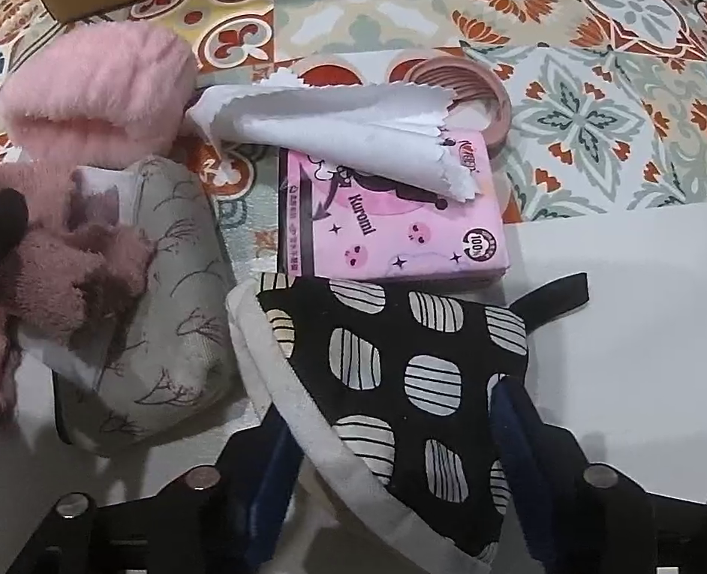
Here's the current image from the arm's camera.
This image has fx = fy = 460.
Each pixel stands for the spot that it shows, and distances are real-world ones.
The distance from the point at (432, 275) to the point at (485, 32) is 14.6 centimeters.
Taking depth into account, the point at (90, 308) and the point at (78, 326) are 0.7 centimeters apart.
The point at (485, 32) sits 20.0 centimeters from the camera.
